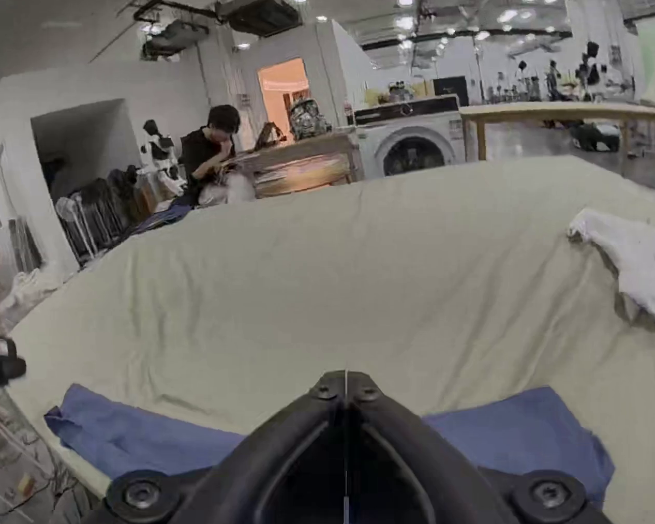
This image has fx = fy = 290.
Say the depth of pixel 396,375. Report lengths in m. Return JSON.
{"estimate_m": 0.314}
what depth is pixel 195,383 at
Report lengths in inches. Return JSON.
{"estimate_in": 14.8}
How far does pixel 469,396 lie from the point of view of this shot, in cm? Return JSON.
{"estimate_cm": 26.0}
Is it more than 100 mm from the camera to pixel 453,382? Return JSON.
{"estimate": true}
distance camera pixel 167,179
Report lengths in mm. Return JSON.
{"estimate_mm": 3742}
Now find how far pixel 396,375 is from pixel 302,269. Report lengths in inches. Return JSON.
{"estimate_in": 12.6}
